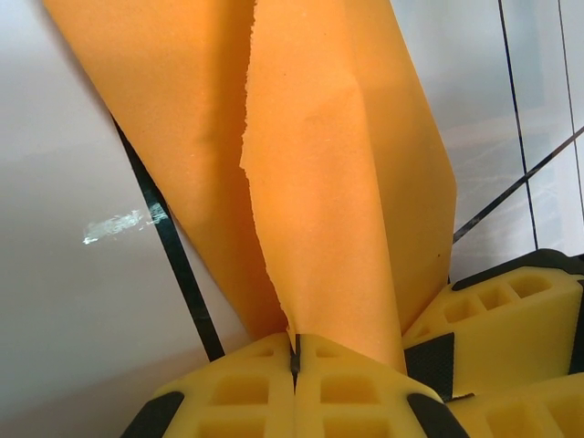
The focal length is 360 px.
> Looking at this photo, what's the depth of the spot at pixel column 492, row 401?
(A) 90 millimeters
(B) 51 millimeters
A
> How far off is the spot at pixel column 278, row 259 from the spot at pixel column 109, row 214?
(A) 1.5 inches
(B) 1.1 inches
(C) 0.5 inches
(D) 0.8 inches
A
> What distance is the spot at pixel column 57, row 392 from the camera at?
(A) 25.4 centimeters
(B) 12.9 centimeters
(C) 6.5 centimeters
C
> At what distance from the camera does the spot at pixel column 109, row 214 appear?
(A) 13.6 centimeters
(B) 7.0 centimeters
B
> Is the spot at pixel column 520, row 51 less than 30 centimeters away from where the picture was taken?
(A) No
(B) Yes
B
